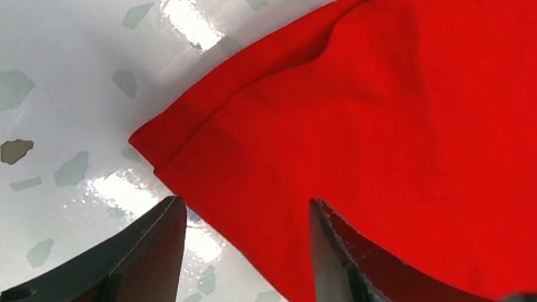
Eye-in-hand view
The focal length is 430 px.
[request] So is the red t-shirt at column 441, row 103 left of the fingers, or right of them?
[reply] Right
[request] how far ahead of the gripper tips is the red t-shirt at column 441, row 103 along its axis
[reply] 8.1 cm
